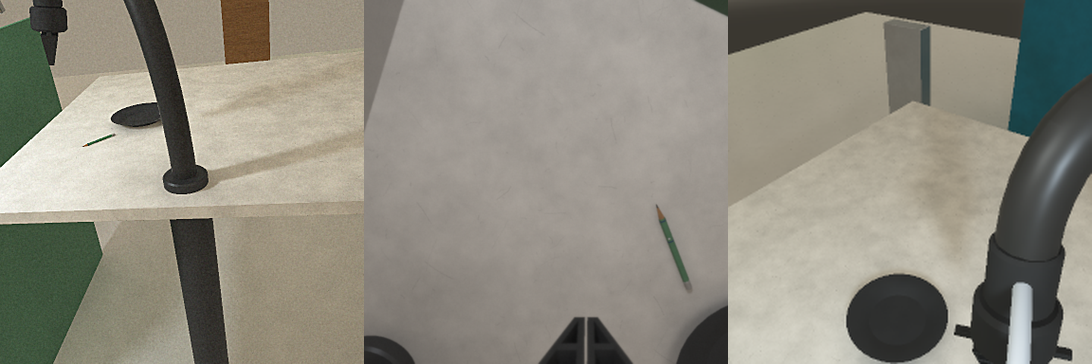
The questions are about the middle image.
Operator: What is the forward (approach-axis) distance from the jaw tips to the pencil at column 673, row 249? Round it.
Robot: 20 cm.
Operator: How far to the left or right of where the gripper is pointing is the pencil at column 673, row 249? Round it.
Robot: 8 cm to the right.
